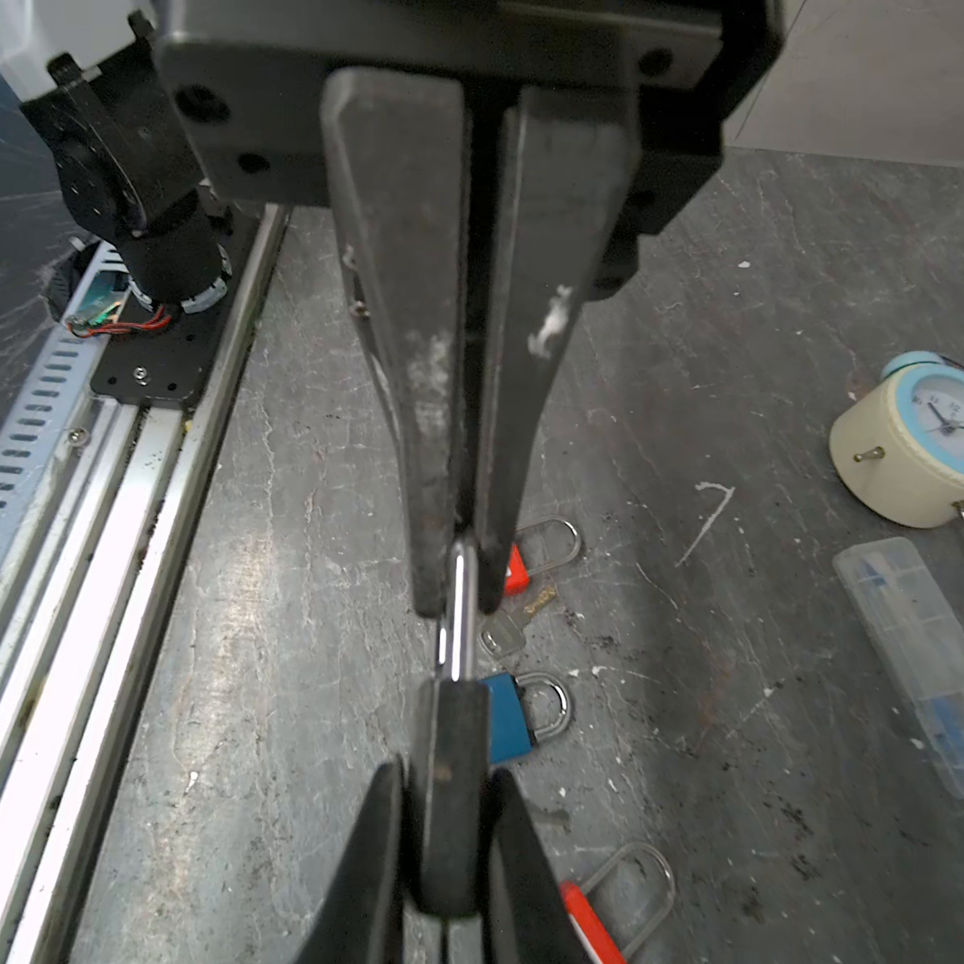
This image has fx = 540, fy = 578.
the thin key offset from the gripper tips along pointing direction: 0.17m
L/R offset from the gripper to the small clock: right by 0.28m
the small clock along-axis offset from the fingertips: 0.22m
